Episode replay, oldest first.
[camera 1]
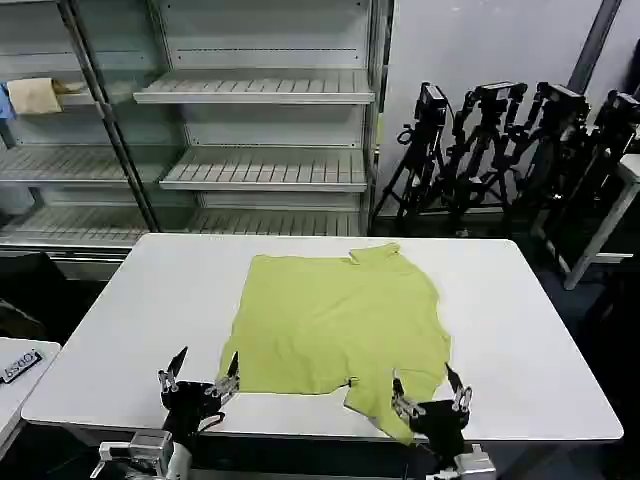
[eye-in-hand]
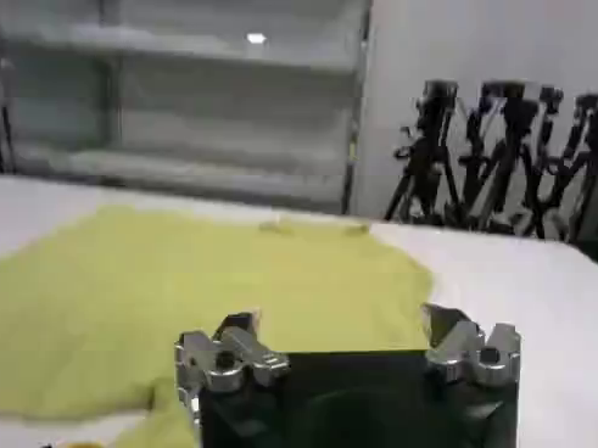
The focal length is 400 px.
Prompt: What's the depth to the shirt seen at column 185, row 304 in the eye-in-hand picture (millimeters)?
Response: 388 mm

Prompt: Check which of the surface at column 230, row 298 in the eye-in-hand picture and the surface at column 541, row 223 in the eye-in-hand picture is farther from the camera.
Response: The surface at column 541, row 223 in the eye-in-hand picture

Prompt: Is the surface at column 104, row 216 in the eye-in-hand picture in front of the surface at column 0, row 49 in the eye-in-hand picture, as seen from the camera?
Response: Yes

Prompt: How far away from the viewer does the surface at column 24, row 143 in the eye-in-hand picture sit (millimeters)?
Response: 1244 mm

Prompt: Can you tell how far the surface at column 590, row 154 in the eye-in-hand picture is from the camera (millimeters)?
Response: 1179 mm

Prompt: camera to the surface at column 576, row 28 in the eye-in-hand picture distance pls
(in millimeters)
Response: 1441 mm

